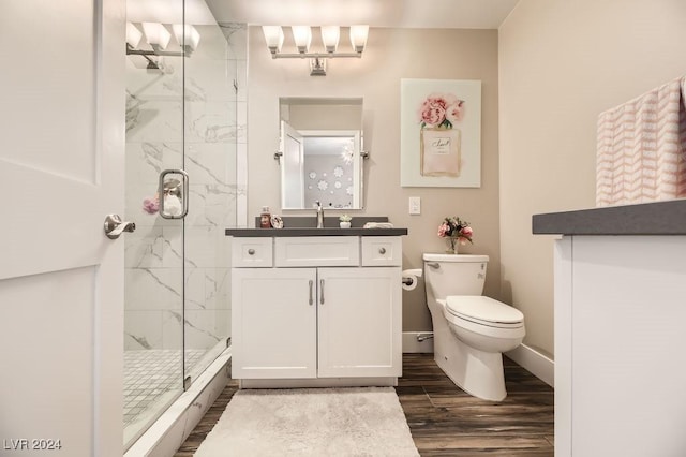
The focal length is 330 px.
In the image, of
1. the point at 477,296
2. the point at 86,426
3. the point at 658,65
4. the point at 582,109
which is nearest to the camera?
the point at 86,426

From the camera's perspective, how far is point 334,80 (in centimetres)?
240

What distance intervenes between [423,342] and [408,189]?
1132mm

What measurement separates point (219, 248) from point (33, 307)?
1.59m

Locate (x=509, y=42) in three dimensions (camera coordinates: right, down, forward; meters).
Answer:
(1.17, -1.31, 2.30)

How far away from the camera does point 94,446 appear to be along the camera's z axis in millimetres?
774

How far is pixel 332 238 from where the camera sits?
1.81 m

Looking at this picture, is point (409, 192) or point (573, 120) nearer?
point (573, 120)

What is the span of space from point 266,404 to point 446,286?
49.5 inches

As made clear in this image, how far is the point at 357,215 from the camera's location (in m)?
2.41

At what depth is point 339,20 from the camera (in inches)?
90.7

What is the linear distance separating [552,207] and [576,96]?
586 mm

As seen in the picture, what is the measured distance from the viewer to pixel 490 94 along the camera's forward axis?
244cm

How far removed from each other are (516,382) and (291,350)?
1.30 m

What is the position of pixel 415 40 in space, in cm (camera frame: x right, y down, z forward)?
(54, -139, 242)

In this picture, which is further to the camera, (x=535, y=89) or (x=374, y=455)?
(x=535, y=89)

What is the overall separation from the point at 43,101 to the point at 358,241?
4.59 feet

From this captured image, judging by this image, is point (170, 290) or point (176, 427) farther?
point (170, 290)

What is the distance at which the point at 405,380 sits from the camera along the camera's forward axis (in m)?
1.93

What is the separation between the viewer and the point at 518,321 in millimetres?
1562

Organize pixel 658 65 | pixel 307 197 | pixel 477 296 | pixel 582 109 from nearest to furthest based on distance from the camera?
pixel 658 65 → pixel 582 109 → pixel 477 296 → pixel 307 197

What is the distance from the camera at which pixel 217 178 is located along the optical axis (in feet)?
7.20

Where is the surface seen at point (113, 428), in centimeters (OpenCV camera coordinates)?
(-59, 51, 84)
